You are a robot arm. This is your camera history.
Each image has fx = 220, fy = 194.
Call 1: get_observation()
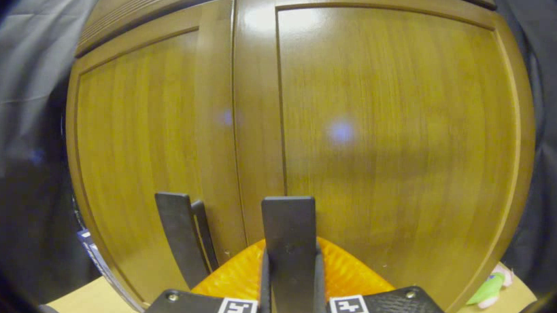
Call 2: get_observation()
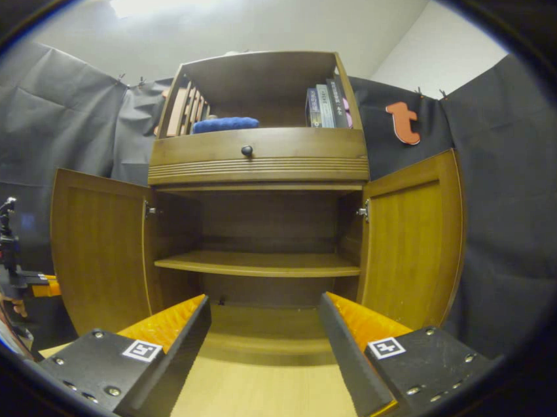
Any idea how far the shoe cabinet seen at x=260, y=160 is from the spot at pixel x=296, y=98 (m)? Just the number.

0.622

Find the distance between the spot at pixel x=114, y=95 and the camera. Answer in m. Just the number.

0.673

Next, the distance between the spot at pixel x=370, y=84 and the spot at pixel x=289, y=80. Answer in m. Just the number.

0.566

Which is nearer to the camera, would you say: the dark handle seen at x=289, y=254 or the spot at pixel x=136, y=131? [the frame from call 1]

dark handle seen at x=289, y=254

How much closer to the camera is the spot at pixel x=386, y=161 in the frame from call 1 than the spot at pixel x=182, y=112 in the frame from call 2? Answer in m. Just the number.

0.515

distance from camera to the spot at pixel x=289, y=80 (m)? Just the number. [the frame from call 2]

0.714

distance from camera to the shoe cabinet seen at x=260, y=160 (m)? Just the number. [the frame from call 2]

0.459

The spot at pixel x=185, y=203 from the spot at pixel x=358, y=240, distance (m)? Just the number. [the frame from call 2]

0.581

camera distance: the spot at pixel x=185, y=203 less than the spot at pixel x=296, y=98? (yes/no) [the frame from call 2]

yes

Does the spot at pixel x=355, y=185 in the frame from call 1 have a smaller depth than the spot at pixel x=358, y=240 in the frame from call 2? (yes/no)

yes

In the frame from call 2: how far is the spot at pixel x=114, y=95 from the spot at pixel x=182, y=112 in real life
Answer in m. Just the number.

0.538

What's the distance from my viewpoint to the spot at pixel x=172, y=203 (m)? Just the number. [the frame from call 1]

0.121

